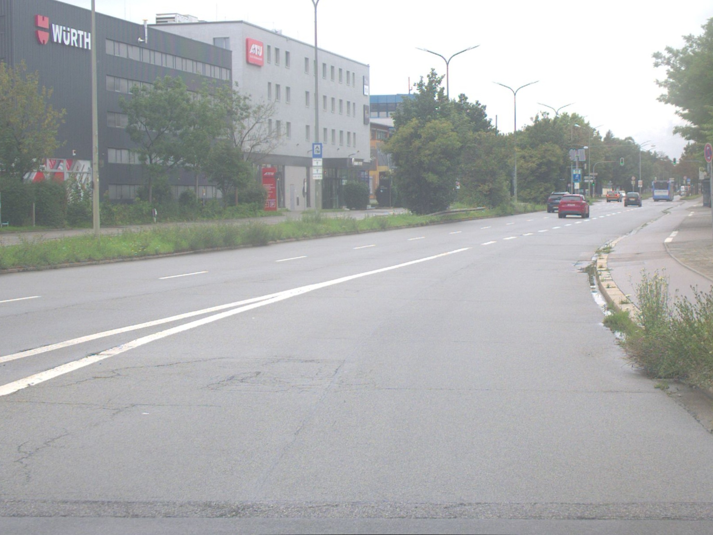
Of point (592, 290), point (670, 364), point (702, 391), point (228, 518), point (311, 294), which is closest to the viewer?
point (228, 518)

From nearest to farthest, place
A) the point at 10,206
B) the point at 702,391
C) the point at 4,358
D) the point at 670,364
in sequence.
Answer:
the point at 702,391, the point at 670,364, the point at 4,358, the point at 10,206

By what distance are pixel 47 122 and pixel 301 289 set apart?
51710 mm

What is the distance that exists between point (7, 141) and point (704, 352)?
2606 inches

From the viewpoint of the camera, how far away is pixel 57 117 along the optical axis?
75.1 meters

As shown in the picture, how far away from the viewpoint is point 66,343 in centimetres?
1720

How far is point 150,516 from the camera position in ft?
25.6

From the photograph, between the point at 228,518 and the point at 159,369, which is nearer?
the point at 228,518

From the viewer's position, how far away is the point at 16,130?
75269mm

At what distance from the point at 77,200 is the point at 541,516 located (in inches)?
2786

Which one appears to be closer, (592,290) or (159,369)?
(159,369)

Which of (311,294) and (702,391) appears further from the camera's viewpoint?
(311,294)

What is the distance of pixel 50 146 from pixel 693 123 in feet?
106

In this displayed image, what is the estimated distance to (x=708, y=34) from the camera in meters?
79.5

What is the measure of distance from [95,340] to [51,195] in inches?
2325

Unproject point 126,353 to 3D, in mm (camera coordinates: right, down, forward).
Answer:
(-2414, 900, 16094)

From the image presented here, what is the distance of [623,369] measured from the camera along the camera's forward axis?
15.2 metres

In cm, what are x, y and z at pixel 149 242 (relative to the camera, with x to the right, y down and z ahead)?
(-546, -65, 4035)

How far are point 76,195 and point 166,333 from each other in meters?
59.8

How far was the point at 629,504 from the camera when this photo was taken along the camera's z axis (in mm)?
8210

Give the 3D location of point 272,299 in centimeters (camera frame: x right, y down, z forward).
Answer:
(-136, 52, 2450)

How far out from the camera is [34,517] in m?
7.83

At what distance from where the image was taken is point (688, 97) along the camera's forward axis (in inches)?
2777
